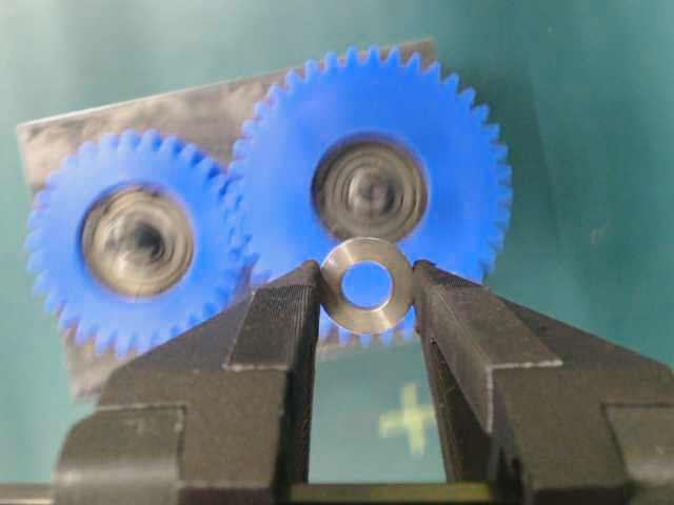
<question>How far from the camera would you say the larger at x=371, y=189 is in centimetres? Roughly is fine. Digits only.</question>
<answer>20</answer>
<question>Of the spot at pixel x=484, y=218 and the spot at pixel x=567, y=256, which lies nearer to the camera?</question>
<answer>spot at pixel x=484, y=218</answer>
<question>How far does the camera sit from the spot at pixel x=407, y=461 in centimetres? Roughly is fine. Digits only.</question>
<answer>27</answer>
